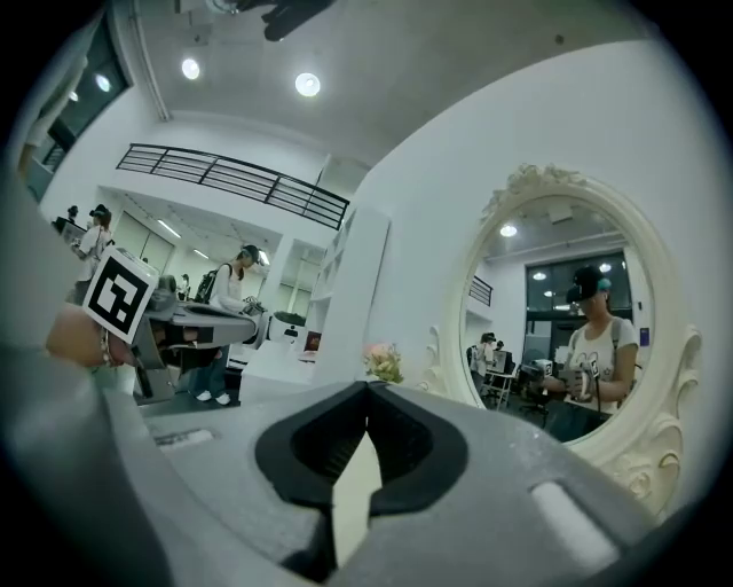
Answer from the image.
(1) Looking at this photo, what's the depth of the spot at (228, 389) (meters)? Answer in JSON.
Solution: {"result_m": 1.451}
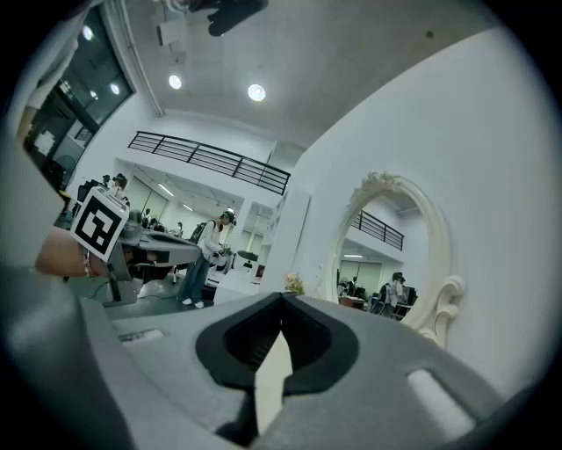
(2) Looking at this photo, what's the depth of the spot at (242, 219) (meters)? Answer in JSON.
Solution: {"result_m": 3.390}
